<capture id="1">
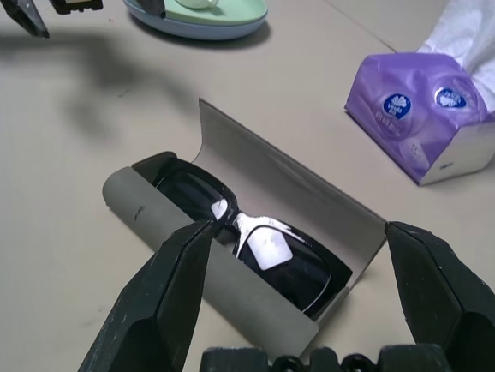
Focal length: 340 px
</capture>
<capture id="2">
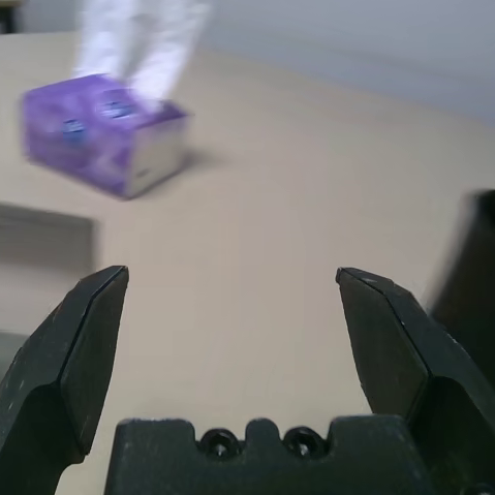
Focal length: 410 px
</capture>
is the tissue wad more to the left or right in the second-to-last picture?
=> right
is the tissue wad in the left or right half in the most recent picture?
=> left
